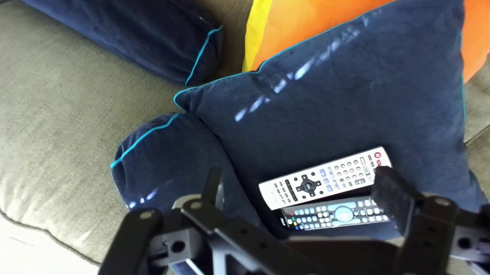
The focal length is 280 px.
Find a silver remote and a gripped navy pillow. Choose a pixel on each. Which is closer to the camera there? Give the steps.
Silver remote: at (342, 175), depth ~ 39.3 cm
Gripped navy pillow: at (162, 33), depth ~ 54.5 cm
Compare the depths: 39.3 < 54.5
Closer to the camera: silver remote
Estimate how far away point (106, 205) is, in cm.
50.0
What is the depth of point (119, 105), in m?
0.547
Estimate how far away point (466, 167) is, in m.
0.419
